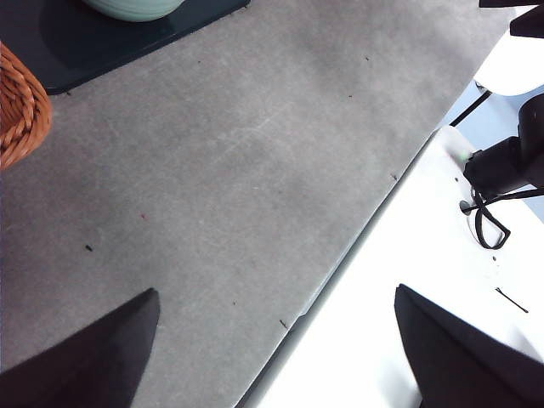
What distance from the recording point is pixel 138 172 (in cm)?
30.2

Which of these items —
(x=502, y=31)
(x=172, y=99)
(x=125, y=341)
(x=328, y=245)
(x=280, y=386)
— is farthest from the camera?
(x=502, y=31)

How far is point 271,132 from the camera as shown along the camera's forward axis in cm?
37.9

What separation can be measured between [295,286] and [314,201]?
0.286 feet

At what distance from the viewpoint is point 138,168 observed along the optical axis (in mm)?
304

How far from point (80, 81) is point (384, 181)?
0.31m

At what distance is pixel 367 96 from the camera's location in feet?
1.53

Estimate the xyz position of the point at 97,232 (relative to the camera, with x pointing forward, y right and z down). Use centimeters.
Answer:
(27.4, -12.8, 2.0)

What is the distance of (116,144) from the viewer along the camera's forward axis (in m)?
0.30

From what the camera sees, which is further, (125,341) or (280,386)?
(280,386)

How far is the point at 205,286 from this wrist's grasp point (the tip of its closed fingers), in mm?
187

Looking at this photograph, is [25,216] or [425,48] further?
[425,48]

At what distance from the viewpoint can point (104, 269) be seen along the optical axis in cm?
26.8

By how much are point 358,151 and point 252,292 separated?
0.20 meters

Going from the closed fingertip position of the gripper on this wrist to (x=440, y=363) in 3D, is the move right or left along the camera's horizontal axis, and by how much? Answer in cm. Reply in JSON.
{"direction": "right", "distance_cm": 3.8}

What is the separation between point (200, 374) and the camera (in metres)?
0.28

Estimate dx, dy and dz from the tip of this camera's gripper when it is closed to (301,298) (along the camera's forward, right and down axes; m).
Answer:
(0.210, 0.019, 0.052)

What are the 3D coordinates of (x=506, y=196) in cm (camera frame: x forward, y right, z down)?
(46.5, 27.2, -0.9)

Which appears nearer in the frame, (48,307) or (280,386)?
(48,307)

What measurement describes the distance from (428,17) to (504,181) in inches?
11.88

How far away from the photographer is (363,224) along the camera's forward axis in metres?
0.39

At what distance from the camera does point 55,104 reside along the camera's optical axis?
0.29 meters

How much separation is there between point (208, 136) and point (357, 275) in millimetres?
191

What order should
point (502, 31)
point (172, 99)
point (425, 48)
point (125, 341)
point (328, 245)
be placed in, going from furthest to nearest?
point (502, 31) > point (425, 48) > point (328, 245) > point (172, 99) > point (125, 341)

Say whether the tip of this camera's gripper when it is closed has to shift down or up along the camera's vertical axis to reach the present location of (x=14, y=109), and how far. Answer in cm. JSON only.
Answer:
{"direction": "up", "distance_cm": 8.5}

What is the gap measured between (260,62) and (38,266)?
27.7 centimetres

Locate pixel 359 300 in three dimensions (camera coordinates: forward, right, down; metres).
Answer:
(0.361, 0.075, 0.090)
